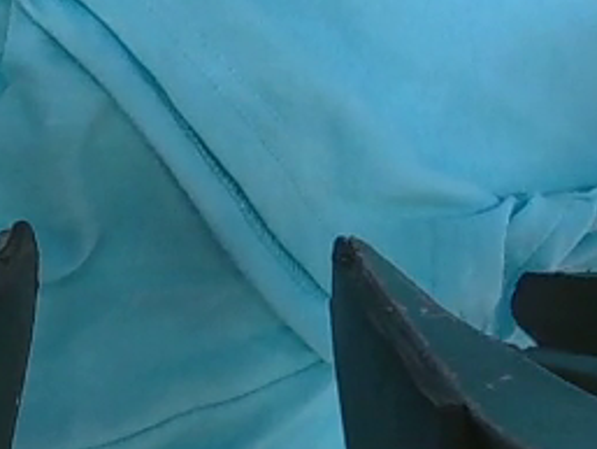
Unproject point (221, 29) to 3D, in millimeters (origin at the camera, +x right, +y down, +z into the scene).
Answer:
(-18, -47, 213)

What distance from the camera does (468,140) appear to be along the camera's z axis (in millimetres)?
254

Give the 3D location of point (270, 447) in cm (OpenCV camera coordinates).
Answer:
(-0.8, 5.8, 24.2)

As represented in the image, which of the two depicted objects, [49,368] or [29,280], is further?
[49,368]

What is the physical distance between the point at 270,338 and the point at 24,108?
88mm

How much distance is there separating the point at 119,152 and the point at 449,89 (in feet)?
0.315

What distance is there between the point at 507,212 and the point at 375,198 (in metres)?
0.035

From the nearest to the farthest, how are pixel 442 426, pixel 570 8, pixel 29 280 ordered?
pixel 442 426 < pixel 29 280 < pixel 570 8

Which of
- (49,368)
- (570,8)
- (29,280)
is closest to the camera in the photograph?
(29,280)

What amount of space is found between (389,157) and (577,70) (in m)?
0.067

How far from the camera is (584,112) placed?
27.1 centimetres

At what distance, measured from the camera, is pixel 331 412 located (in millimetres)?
245

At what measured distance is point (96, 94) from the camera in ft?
0.610

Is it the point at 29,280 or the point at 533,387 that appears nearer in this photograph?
the point at 533,387

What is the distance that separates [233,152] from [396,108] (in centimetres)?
5.2

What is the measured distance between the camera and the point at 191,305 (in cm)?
22.2

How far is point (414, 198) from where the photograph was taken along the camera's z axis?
0.244 m

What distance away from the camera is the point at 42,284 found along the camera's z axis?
0.201 meters

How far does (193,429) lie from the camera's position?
0.741 ft

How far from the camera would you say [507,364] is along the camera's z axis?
9.5 centimetres

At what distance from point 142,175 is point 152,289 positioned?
0.093 feet

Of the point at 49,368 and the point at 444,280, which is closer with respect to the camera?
the point at 49,368

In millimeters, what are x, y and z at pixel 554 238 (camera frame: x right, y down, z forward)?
(68, 3, 250)
